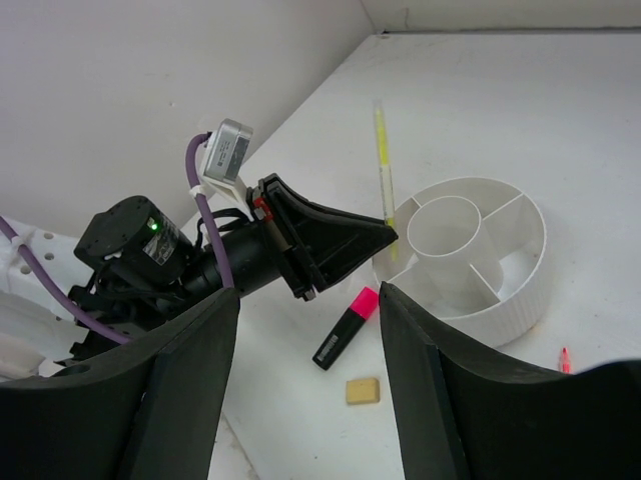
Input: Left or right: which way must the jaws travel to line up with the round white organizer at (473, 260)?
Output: The side of the gripper that the round white organizer at (473, 260) is on is the right.
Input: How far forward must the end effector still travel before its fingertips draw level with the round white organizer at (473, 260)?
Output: To be level with the round white organizer at (473, 260), the gripper must still advance 11.0 cm.
